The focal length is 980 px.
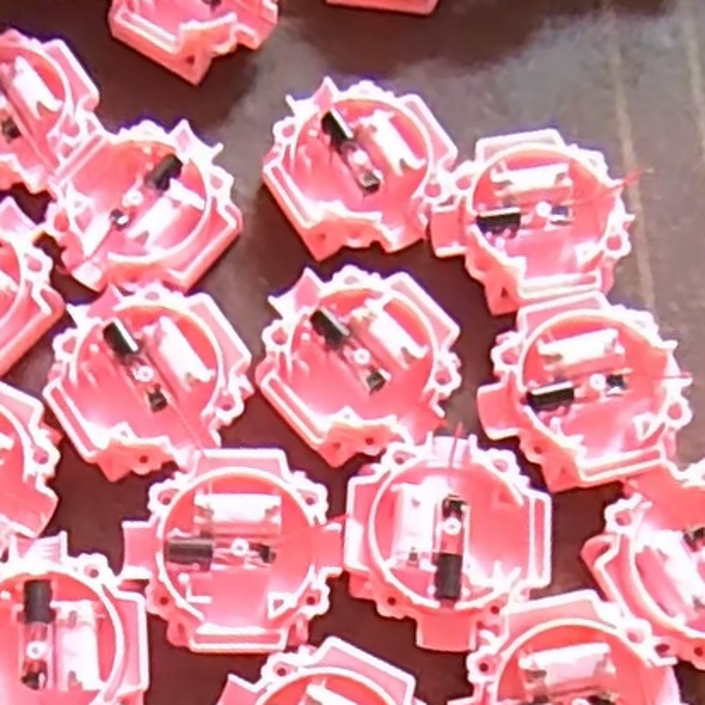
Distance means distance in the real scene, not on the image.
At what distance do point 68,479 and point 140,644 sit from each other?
0.050m

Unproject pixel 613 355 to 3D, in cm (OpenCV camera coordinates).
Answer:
(7.0, 0.2, 27.4)

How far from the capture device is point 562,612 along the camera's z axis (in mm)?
241

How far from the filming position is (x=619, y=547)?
0.255 metres

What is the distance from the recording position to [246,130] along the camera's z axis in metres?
0.312

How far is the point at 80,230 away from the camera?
0.284 meters

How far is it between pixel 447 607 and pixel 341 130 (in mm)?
142

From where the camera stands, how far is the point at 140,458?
0.257 m

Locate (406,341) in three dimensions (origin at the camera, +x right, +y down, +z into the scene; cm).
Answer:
(1.4, -0.2, 27.1)

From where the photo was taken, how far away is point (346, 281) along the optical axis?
28.0 centimetres

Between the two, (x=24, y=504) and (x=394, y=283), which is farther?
(x=394, y=283)

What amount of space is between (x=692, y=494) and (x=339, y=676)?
4.15 inches

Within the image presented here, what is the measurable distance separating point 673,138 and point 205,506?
0.611ft

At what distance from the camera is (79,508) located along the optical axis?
0.840ft

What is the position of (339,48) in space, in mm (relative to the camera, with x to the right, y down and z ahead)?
(-5, -95, 329)

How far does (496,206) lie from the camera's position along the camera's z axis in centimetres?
29.1

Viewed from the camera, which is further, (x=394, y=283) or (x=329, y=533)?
(x=394, y=283)

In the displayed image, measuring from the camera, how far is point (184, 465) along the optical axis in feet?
0.845

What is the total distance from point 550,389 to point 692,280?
0.212 feet

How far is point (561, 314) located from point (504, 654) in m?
0.097

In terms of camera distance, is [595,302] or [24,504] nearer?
[24,504]
